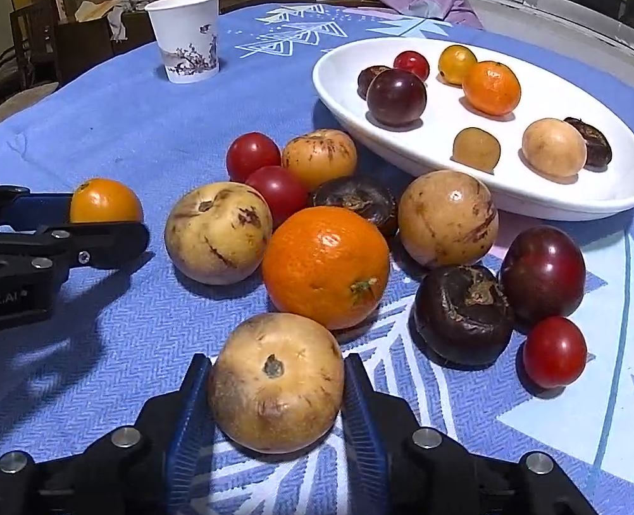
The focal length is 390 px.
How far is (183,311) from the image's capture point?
0.512ft

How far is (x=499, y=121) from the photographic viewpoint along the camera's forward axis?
0.876ft

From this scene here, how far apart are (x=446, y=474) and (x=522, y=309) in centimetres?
9.6

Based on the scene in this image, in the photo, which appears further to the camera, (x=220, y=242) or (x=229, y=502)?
(x=220, y=242)

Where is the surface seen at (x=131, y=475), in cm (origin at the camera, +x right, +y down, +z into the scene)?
(-3.6, 4.4, 6.3)

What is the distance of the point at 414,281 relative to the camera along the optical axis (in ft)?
0.555

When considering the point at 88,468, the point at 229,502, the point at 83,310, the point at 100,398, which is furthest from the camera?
the point at 83,310

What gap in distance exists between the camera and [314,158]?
187 mm

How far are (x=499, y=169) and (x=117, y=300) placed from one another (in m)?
0.225

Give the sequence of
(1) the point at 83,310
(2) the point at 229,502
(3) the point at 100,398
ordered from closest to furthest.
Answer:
1. (2) the point at 229,502
2. (3) the point at 100,398
3. (1) the point at 83,310

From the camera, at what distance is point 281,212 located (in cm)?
17.7

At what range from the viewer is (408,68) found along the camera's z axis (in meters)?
0.285

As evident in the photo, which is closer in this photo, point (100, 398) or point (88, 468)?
point (88, 468)

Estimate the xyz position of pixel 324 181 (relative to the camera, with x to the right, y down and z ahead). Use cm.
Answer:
(0.4, -3.7, 18.7)

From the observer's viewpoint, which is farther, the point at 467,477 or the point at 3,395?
the point at 3,395

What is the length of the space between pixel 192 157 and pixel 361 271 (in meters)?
0.162

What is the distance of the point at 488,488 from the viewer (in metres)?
0.066

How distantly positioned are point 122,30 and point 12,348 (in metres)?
1.428

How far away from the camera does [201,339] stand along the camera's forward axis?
0.483 feet

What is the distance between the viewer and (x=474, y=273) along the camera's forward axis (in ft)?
0.475

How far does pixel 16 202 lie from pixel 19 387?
8.7 cm

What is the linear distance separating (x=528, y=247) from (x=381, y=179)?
102 millimetres

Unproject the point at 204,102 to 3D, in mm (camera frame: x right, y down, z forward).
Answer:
(-91, -131, 298)
